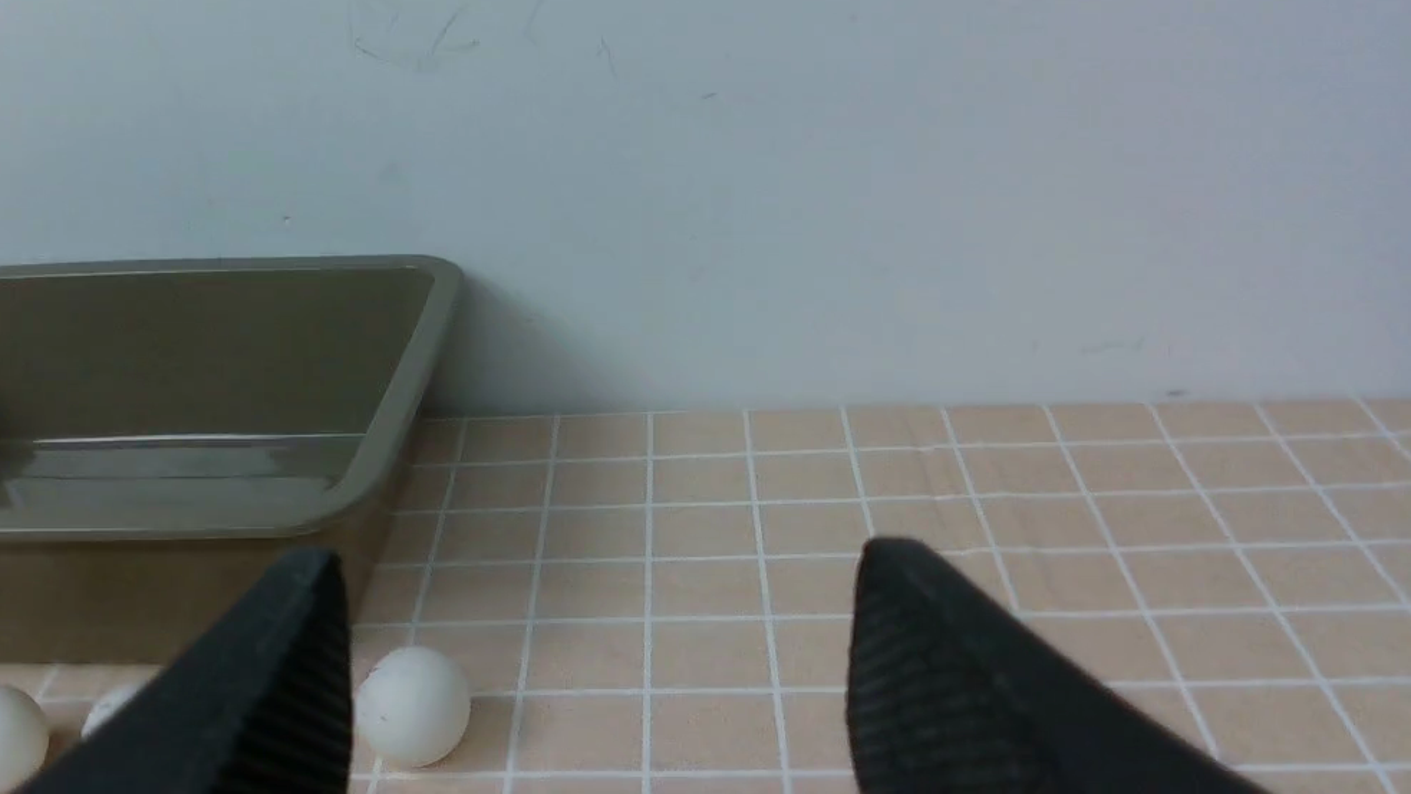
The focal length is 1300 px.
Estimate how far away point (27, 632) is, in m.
0.52
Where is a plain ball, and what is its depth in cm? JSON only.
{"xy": [415, 688], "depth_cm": 44.9}
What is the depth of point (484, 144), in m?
0.62
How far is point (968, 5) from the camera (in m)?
0.56
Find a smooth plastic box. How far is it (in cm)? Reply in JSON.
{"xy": [19, 473], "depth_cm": 66.4}
